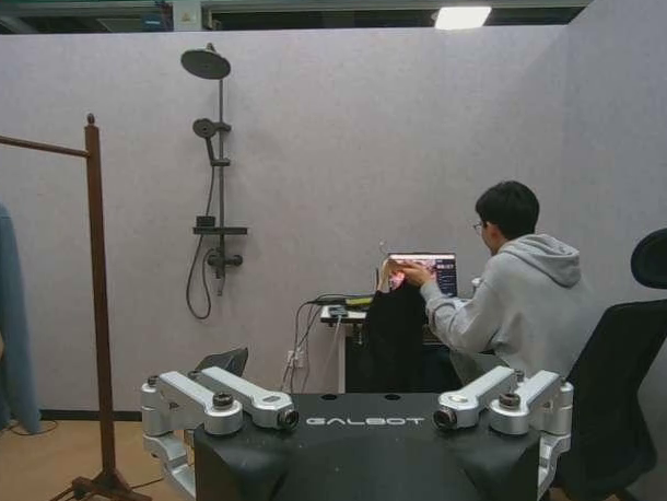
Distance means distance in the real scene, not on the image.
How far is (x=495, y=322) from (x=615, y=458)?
521 mm

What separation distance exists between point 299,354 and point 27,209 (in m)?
1.724

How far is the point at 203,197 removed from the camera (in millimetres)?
2341

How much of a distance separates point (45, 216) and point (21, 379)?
1.584 metres

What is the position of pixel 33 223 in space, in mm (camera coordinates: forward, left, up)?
(2388, 1684, 150)

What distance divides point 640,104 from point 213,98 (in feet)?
6.386

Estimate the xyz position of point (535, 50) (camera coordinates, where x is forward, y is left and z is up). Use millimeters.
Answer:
(2225, -1037, 1027)

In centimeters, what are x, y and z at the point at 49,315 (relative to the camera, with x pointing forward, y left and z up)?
(241.6, 161.6, -37.1)

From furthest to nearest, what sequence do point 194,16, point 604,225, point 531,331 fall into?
point 194,16 → point 604,225 → point 531,331

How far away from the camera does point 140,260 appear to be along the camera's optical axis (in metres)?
2.375

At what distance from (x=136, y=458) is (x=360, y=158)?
6.123 feet

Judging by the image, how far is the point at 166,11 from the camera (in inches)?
135.98

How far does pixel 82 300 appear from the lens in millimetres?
2402

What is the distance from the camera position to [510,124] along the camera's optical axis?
2253mm

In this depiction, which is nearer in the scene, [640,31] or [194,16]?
[640,31]

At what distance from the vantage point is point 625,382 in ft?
4.185

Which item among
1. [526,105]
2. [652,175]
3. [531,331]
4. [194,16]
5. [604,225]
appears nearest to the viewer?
[531,331]

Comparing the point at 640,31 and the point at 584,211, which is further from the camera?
the point at 584,211

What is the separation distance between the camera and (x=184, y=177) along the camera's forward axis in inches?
92.10

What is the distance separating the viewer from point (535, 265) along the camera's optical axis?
1.279 meters

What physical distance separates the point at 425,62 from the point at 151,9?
234.9 centimetres

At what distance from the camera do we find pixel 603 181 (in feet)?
6.179

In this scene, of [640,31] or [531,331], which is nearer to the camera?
[531,331]
